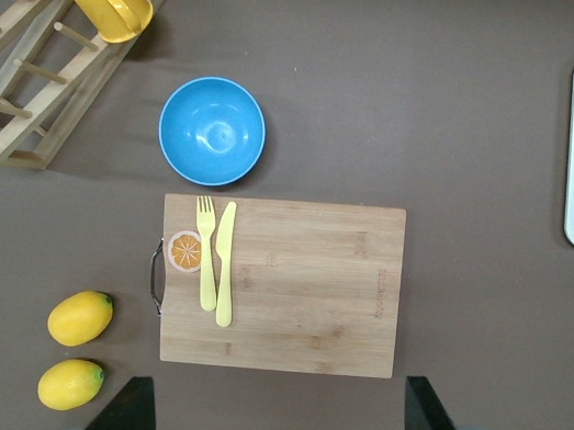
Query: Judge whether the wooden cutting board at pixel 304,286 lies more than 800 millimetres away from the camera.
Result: no
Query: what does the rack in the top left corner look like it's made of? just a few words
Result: light-coloured wood
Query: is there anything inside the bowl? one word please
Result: no
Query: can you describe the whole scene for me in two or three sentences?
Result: a grey surface is seen from above, with a wooden cutting board holding a pale yellow fork and knife next to an orange slice design. a blue bowl sits above the board, two lemons are off to the left, and a yellow mug hangs on a wooden rack in the top left corner. dark gripper fingers poke in along the bottom edge, and part of a pale object shows at the right edge.
